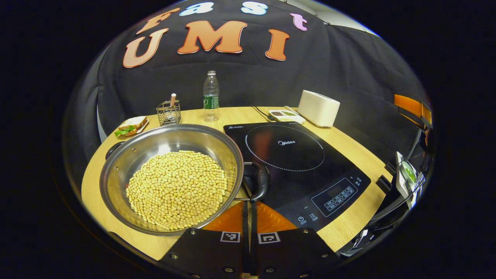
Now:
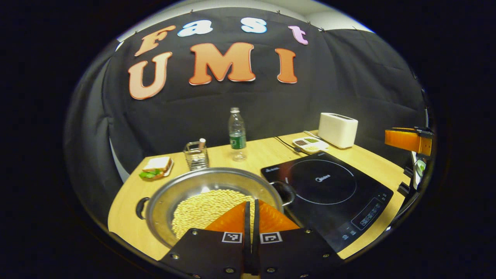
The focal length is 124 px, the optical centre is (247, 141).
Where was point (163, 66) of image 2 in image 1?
[157, 40]
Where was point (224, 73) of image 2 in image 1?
[212, 44]
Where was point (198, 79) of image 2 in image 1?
[187, 49]
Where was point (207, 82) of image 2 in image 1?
[194, 52]
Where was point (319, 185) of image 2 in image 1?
[281, 148]
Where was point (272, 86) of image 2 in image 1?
[259, 61]
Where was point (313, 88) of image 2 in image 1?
[301, 69]
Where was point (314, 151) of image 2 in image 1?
[286, 121]
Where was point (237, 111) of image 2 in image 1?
[213, 73]
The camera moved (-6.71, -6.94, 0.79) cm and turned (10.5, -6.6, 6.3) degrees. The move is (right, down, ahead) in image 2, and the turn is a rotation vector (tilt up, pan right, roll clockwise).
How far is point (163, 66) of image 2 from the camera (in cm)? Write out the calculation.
In image 1: (157, 40)
Lens distortion: too large to triangulate
Depth by eye ~ 44.8 cm
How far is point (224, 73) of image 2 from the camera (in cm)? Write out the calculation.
In image 1: (212, 44)
Lens distortion: too large to triangulate
Depth by eye ~ 58.3 cm
